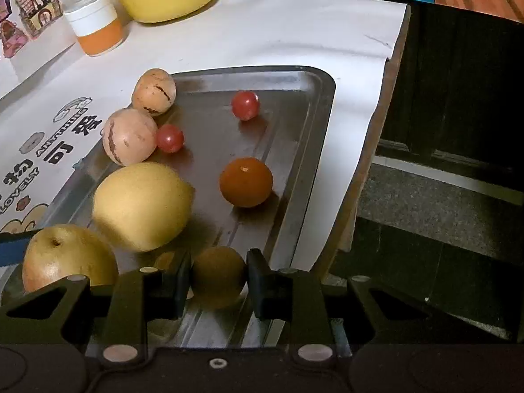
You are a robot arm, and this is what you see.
Sweeping across the image from its right edge, which of the brown fruit located at (245, 178) or the round yellow fruit located at (142, 203) would the gripper draw level with first?
Answer: The brown fruit.
Sliding the brown fruit located at (245, 178) toward the round yellow fruit located at (142, 203)? Push it right or left, as the camera sees it?
Answer: Left.
